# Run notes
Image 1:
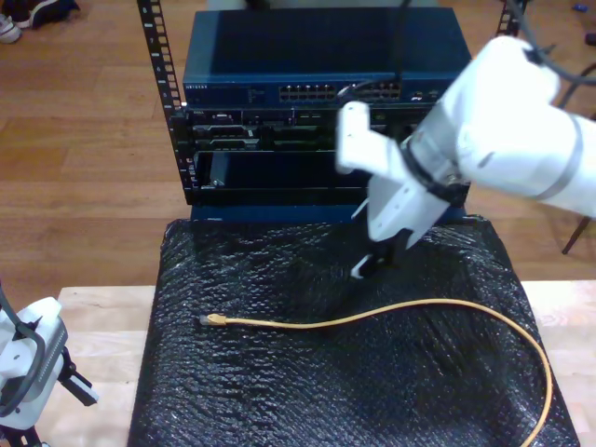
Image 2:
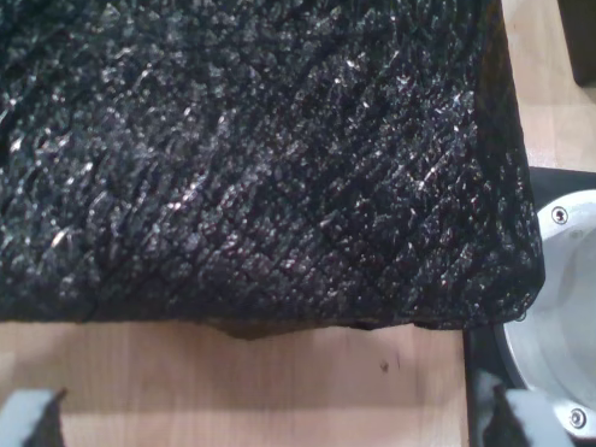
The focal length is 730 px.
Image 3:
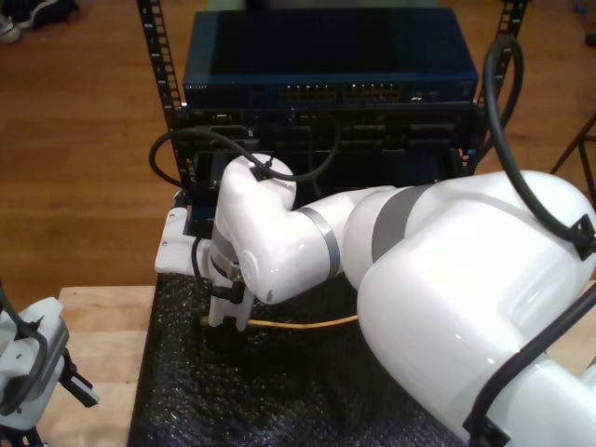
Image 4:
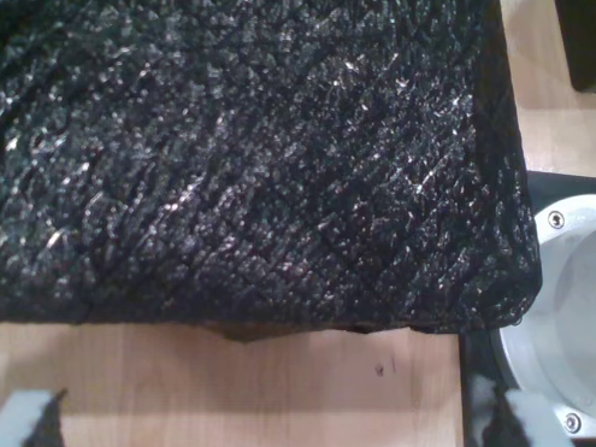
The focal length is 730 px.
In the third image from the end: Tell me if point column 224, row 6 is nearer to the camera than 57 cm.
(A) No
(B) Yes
(B)
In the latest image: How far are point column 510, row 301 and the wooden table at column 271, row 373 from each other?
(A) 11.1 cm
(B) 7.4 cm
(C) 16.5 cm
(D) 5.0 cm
(A)
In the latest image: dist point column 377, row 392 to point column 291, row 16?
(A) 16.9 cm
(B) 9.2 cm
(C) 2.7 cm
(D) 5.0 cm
(A)
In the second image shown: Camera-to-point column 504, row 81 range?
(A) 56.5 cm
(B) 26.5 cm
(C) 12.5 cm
(B)
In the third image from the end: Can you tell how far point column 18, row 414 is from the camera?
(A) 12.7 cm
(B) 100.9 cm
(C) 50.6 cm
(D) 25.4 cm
(A)
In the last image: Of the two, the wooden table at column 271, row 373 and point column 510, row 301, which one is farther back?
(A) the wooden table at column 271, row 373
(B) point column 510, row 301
(A)
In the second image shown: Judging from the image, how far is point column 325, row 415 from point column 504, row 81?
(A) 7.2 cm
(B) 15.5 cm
(B)
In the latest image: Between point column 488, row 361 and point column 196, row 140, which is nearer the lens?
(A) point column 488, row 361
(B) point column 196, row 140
(B)
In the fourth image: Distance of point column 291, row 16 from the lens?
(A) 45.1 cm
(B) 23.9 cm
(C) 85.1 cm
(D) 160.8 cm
(B)
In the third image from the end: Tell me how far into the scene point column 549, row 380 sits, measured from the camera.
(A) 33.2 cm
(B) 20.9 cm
(A)
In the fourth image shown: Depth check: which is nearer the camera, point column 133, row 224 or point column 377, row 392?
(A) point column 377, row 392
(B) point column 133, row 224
(B)
